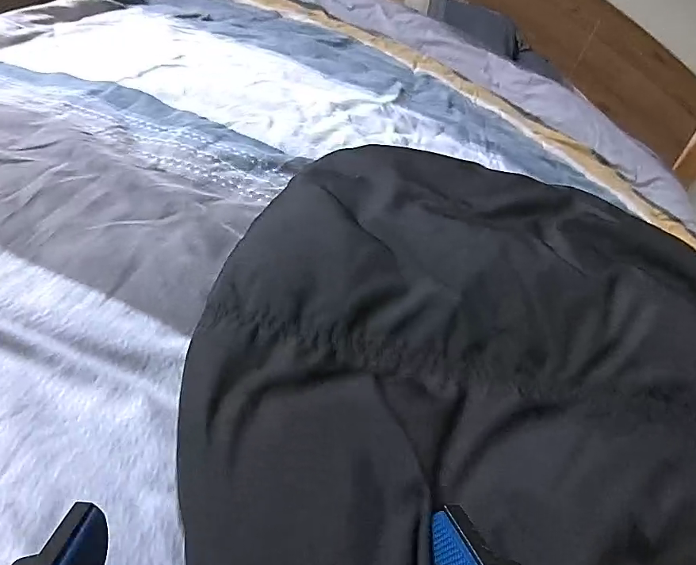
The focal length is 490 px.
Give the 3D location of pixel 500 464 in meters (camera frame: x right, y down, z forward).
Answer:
(0.046, 0.051, 0.131)

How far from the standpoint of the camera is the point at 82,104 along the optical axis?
1.277ft

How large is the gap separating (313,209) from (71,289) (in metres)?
0.140

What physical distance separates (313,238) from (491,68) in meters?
1.306

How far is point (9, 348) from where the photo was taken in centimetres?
19.5

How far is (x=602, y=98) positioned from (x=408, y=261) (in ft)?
5.716

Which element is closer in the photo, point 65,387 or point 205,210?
point 65,387

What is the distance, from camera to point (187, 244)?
0.987ft

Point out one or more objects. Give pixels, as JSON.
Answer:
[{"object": "large black padded garment", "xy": [495, 395]}]

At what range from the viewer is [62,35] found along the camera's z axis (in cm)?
52.4

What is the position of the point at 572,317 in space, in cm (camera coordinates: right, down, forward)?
(8.7, 1.0, 17.5)

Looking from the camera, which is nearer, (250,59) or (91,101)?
(91,101)

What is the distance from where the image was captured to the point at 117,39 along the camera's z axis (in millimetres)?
554

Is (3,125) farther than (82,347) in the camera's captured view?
Yes

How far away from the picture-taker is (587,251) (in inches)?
8.47

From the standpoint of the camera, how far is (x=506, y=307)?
17.5 centimetres

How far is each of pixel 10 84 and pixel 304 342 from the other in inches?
17.73

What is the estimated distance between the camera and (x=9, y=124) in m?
0.325
